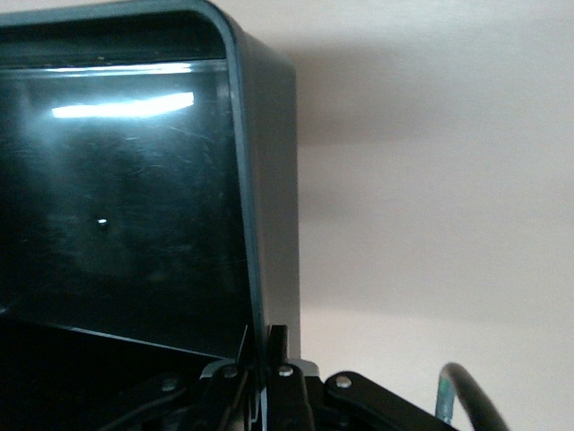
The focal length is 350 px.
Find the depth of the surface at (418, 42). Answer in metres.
0.247
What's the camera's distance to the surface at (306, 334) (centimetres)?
39.7
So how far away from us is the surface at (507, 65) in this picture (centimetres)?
24.2
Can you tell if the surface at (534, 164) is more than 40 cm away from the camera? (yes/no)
no
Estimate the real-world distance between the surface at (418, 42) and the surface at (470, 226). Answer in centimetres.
15.8
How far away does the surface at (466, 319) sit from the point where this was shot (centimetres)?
34.5
